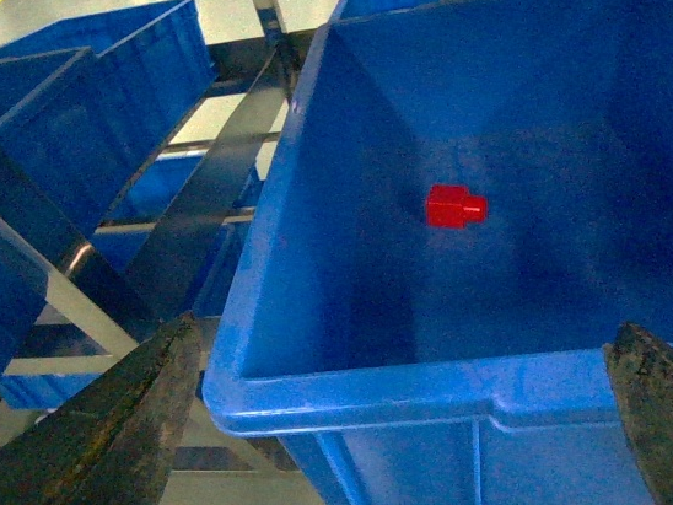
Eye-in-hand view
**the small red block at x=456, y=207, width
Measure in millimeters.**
61 millimeters

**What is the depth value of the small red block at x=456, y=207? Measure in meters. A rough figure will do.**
0.49 meters

